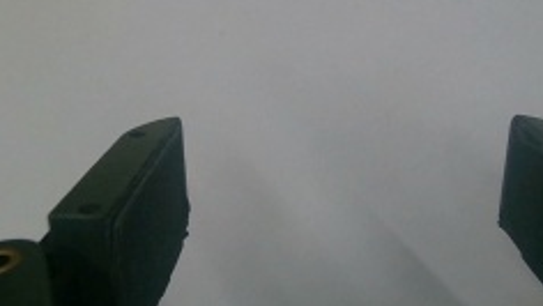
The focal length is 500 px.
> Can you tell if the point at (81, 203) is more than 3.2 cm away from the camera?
yep
